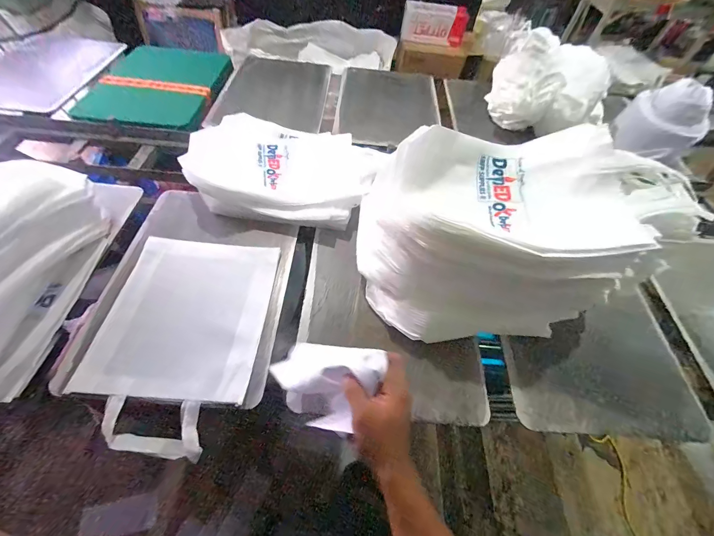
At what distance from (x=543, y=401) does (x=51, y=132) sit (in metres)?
1.897

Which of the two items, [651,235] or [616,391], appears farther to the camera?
[616,391]

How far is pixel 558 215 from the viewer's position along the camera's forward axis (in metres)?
0.571

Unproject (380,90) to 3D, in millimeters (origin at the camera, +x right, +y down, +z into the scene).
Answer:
(105, -781, 1330)

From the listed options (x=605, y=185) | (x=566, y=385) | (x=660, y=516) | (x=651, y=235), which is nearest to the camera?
(x=651, y=235)

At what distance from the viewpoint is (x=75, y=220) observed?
2.382ft

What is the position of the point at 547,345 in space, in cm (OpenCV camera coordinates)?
(43.6, 17.6, 69.2)

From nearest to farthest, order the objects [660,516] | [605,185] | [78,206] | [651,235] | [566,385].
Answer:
[651,235]
[605,185]
[566,385]
[78,206]
[660,516]

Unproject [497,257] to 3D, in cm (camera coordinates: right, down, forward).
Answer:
(32.2, -2.4, 69.5)

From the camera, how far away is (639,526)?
1211mm

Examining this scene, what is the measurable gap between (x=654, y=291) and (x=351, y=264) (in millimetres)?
783

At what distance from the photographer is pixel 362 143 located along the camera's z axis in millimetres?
1065

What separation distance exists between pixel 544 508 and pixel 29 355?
1747mm

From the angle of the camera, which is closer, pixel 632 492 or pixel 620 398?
pixel 620 398

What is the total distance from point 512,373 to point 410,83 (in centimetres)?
127.9

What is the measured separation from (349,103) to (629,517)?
2053 millimetres

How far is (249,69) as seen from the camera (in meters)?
1.373

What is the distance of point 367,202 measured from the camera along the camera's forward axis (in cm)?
74.4

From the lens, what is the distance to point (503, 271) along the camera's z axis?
695 mm

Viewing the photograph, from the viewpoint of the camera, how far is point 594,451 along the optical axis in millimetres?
1333

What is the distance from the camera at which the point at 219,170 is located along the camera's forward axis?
2.733 ft

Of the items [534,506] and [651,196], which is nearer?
[651,196]

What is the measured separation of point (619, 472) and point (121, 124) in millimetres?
2338
